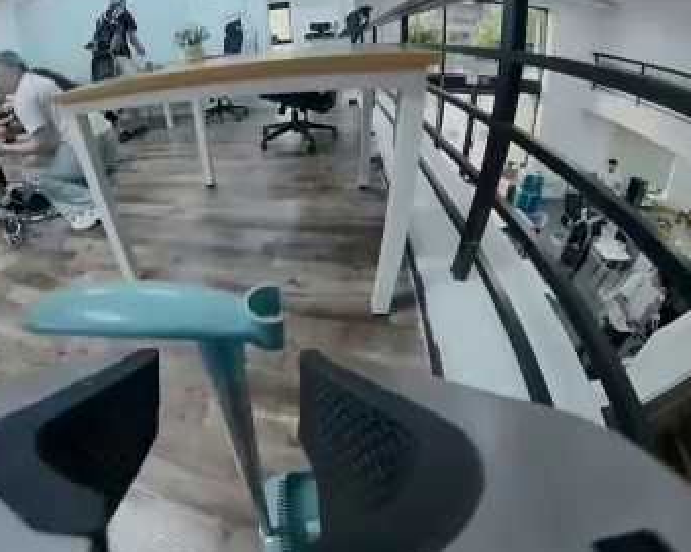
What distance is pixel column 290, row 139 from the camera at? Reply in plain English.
It's roughly 2.44 m from the lens.
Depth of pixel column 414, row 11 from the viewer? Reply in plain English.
About 1.27 m from the camera.
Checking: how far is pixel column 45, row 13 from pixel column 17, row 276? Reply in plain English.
~5.12 m
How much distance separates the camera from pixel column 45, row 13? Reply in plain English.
2.05 m, roughly.
